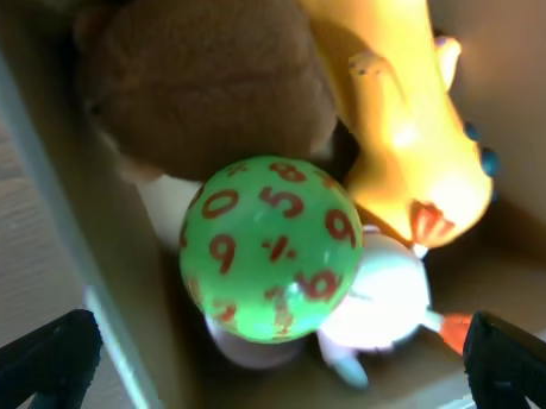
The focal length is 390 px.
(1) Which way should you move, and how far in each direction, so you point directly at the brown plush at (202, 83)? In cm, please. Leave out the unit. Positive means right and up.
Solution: [-2.4, +4.9]
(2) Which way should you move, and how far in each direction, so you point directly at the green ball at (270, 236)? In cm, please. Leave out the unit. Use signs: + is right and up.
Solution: [-0.1, +1.2]
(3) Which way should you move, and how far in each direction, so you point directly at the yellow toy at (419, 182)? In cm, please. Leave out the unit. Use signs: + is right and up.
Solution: [+6.0, +0.7]
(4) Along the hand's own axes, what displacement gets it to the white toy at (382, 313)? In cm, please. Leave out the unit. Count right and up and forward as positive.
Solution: [+4.3, -3.6, +4.5]
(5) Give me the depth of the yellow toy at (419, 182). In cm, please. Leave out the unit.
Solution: 15.8
